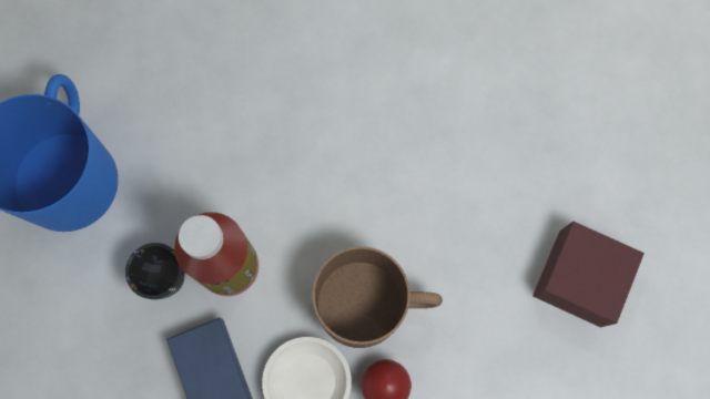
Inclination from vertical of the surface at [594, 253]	90 deg
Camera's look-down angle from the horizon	77 deg
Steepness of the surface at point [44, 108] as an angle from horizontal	88 deg
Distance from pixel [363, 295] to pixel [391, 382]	3 in
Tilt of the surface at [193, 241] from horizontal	0 deg
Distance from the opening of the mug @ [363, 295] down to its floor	3 in
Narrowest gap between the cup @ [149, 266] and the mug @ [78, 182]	2 in
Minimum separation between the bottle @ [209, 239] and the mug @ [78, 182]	4 in
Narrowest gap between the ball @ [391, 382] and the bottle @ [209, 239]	5 in
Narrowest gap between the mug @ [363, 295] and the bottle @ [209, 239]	2 in
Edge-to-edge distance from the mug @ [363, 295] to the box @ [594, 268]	3 in
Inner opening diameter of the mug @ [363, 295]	3 in
